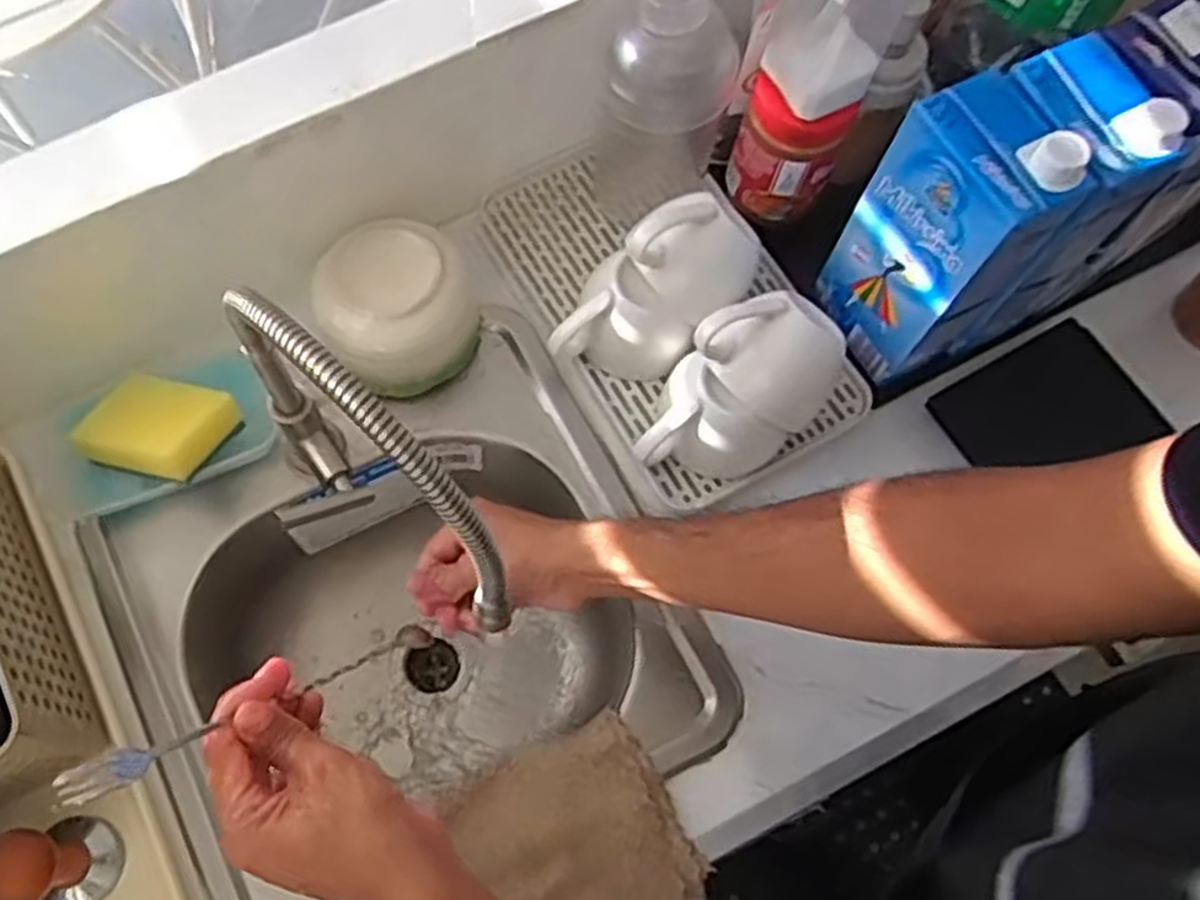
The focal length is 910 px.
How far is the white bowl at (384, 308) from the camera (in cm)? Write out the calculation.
Endpoints: (397, 218), (397, 399)
Real span ≈ 13.3 cm
Span in pixels = 399 - 218 = 181 px
Depth = focal length · real span / span in pixels = 910 · 13.3 / 181 = 66.9 cm
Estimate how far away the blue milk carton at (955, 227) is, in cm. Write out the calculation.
Endpoints: (1074, 131), (872, 382)
Real span ≈ 20.9 cm
Span in pixels = √((1074 - 872)² + (382 - 131)²) = 322 px
Depth = focal length · real span / span in pixels = 910 · 20.9 / 322 = 59.1 cm
